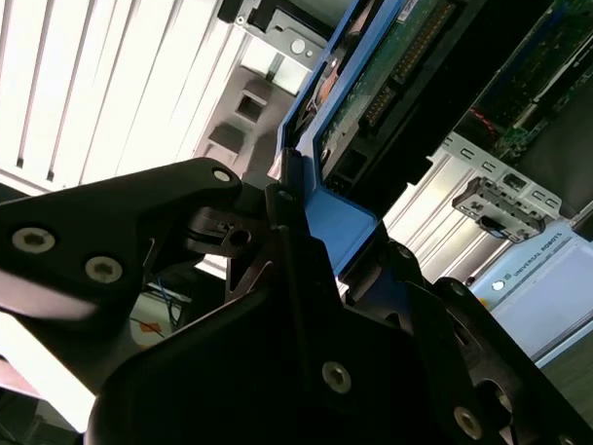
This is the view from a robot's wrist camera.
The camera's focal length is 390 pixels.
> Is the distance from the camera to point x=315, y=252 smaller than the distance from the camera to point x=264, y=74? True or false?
true
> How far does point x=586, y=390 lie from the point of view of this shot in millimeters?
approximately 2009 millimeters
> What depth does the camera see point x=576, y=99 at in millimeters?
approximately 413 millimeters
